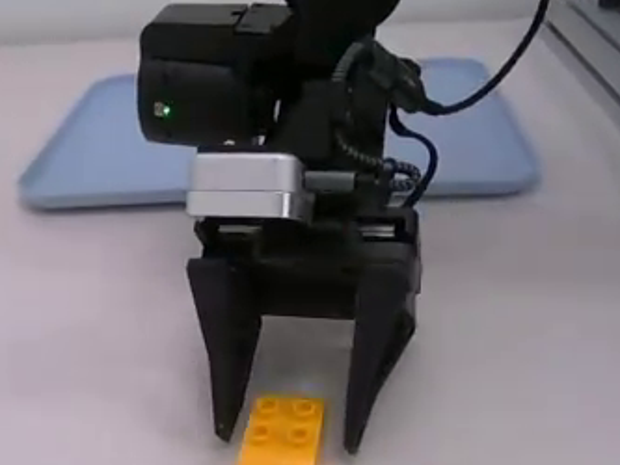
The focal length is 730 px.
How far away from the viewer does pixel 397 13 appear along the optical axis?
88.9cm

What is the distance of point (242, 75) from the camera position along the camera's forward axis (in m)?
0.334

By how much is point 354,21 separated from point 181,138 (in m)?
0.097

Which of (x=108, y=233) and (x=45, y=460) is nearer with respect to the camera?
(x=45, y=460)

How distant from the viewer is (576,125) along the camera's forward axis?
618 mm

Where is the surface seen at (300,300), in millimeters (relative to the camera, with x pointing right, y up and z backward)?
(-4, -32, -337)

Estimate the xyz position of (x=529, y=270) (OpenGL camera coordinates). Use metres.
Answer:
(0.130, -0.023, -0.435)

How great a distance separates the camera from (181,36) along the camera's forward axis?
13.38 inches

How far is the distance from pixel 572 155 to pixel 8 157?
1.497 feet

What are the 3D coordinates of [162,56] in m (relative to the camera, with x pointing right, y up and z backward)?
(-0.068, 0.080, -0.344)

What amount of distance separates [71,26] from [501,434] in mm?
752

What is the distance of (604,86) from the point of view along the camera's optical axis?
65.1 cm

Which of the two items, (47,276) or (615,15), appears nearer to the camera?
(47,276)

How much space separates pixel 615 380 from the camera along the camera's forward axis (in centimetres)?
34.9

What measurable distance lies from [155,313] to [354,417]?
158 millimetres

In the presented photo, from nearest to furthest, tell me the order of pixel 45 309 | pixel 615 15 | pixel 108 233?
pixel 45 309
pixel 108 233
pixel 615 15

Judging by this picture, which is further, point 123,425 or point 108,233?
point 108,233

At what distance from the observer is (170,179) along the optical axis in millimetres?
549

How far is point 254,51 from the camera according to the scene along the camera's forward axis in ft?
1.092

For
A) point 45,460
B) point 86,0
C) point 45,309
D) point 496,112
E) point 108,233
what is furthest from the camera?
point 86,0

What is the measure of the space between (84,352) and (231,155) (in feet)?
0.576

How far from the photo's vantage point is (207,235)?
1.069ft

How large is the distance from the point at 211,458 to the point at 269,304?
0.077m
